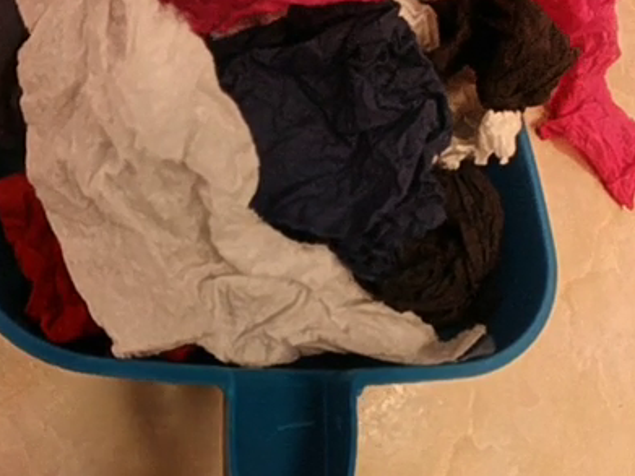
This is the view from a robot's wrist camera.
[request] Work out how far the paper scraps @ (158, 181) is from the camera's viewpoint. (in centimetres) Round it. Number only.
[reply] 7
[request] Give me the depth of point (611, 205). (in centimetres) Round it. Number only.
[reply] 17
[request] Is point (163, 161) farther from the camera than point (463, 369), or is it the other way around?
[reply] point (463, 369)
[request] Compute the norm of the vector from point (611, 205) to the paper scraps @ (158, 181). (in centimetres) Round it. Number only.
[reply] 15
[request] Depth reading at point (23, 454) (centimetres)? Round it. Number only.
[reply] 10
[request] Work out how far point (138, 34) is from the camera's viewpoint. (in centimetres) Round it. Number only.
[reply] 6
